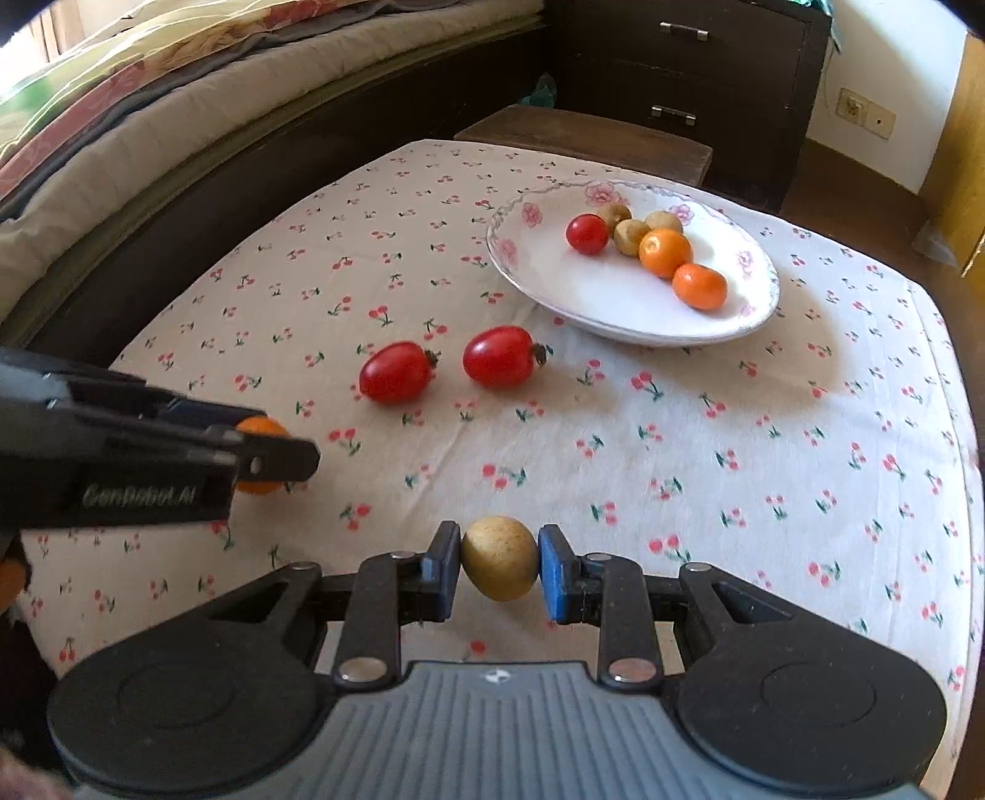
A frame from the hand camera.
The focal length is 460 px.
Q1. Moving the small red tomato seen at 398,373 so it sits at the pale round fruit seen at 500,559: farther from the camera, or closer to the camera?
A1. Closer

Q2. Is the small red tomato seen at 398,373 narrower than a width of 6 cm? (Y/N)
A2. Y

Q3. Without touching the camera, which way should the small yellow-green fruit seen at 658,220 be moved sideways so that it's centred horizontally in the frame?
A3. Left

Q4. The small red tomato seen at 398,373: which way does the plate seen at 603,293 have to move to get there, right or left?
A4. Left

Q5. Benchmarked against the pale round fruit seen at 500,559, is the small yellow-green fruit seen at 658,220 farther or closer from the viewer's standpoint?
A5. Farther

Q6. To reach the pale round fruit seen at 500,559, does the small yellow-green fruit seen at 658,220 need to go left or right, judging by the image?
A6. Left

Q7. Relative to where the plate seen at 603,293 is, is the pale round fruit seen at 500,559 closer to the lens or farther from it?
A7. Closer

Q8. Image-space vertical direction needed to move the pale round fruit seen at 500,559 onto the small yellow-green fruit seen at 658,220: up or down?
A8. Up

